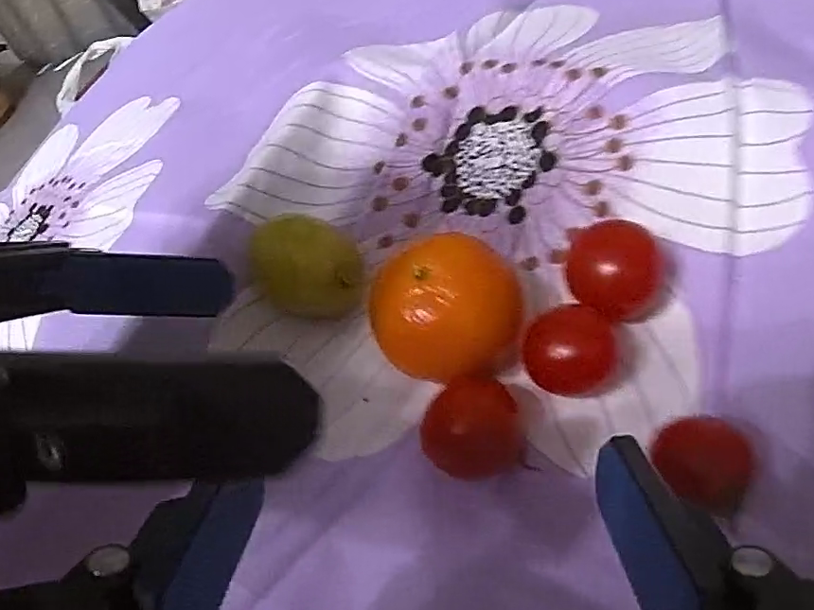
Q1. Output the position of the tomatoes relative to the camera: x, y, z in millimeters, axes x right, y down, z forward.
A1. (9, 36, 151)

